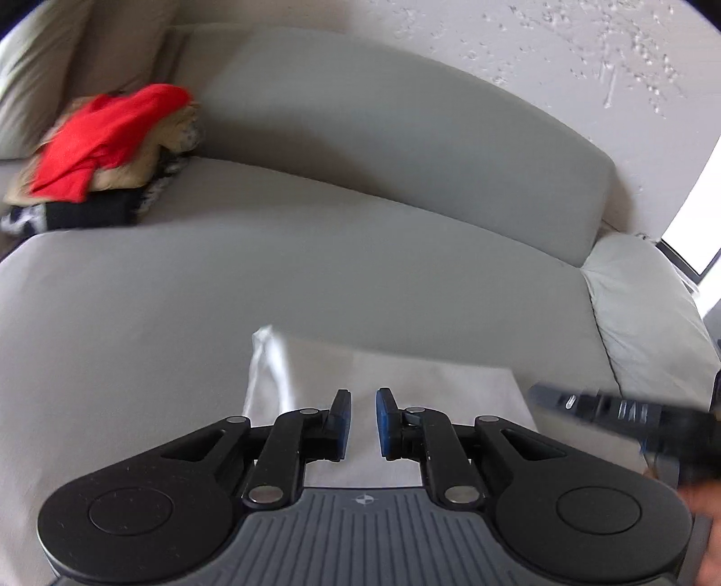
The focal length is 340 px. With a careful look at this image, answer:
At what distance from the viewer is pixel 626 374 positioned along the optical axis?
37.9 cm

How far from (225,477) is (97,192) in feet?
1.28

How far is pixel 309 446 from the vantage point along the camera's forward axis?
9.1cm

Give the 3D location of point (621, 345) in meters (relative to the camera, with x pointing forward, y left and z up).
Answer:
(0.411, -0.400, -0.050)

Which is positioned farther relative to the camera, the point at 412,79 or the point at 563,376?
the point at 412,79

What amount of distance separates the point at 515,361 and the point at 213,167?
1.604 feet

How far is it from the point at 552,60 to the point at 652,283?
19.21 inches

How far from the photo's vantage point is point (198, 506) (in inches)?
2.01

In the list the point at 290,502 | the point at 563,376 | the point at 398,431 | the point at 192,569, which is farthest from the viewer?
the point at 563,376

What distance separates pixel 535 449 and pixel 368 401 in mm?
166

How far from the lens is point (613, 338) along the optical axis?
427 millimetres

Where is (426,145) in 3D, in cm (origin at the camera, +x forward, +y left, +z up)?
(49.5, -9.9, 27.6)

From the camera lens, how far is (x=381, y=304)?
0.33 m

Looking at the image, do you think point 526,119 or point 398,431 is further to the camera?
point 526,119

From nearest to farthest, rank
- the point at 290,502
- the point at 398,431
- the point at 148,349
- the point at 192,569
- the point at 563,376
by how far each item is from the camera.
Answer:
the point at 192,569
the point at 290,502
the point at 398,431
the point at 148,349
the point at 563,376

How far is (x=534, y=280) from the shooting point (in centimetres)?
45.3

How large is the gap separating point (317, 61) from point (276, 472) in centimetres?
60.2

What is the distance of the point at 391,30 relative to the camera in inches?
18.52

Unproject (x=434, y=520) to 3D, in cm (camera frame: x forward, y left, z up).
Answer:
(5.2, -1.2, -3.8)

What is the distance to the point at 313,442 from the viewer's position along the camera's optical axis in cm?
9.2

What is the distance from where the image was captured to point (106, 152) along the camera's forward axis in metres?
0.24

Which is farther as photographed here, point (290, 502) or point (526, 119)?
point (526, 119)

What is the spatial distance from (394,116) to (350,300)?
35.5cm
